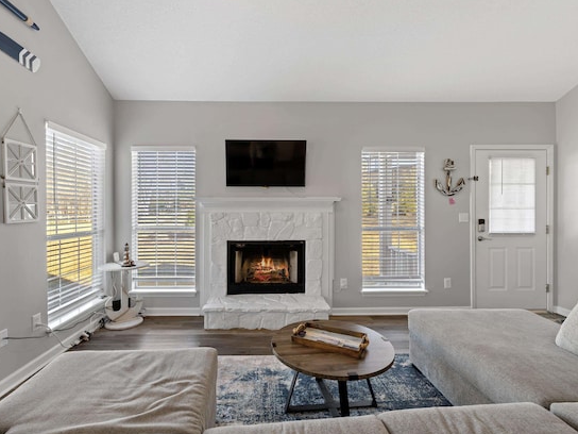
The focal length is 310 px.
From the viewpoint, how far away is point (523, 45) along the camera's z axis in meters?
3.10

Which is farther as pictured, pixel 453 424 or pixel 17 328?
pixel 17 328

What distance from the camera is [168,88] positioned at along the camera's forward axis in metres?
3.49

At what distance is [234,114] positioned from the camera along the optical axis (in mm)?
3734

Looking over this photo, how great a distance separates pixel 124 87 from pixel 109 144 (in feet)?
2.22

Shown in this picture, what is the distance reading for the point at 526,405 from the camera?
136cm

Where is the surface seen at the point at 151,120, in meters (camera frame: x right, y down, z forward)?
(-1.68, -1.17, 3.69)

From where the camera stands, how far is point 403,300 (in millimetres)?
3928

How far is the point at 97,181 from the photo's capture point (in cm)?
345

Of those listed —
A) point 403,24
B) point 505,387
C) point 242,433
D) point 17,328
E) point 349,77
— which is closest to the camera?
point 242,433

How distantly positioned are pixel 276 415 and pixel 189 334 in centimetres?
160

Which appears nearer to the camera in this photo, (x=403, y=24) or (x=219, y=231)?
(x=403, y=24)

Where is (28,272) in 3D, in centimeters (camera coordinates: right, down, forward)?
(-208, 44, 238)

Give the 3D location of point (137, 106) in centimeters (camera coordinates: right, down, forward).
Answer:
(-184, -133, 367)

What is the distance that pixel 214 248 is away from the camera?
3645 millimetres

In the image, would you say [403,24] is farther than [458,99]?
No

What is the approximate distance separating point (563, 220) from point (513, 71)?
1909mm

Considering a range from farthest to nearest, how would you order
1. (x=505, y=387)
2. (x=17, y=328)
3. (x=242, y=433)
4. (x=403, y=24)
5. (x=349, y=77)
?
(x=349, y=77)
(x=403, y=24)
(x=17, y=328)
(x=505, y=387)
(x=242, y=433)

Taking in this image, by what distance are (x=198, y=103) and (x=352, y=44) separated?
73.4 inches

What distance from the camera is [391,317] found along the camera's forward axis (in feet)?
12.5

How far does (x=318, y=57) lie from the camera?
3.14 m

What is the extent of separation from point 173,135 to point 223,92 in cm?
81

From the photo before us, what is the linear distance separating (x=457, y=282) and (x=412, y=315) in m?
1.82
